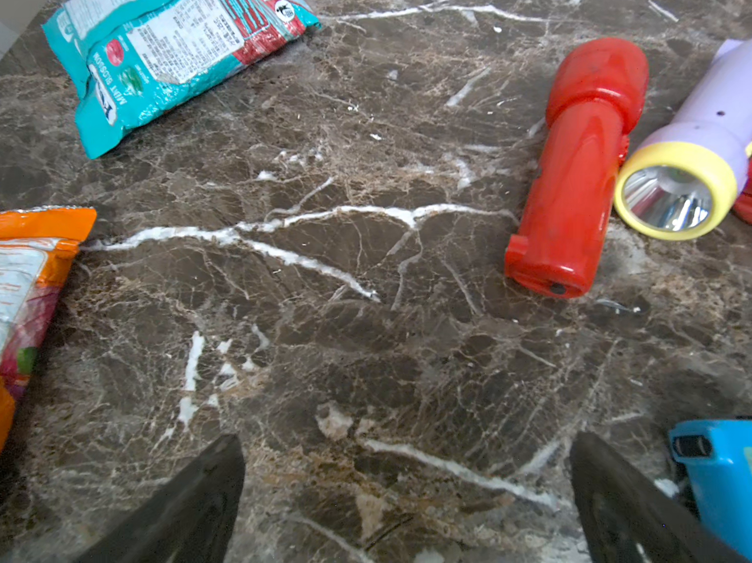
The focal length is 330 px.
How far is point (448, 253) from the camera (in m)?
0.175
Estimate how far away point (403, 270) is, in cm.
17.3
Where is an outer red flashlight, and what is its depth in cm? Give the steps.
Position in the image: (596, 98)
Edges: (541, 293), (614, 38)
Apparent size = √((614 - 541)² + (293 - 38)²) = 265 px
True size ≈ 12.4 cm
Depth = focal length × true size / apparent size = 330 × 12.4 / 265 = 15.4 cm
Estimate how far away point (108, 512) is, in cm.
13.8
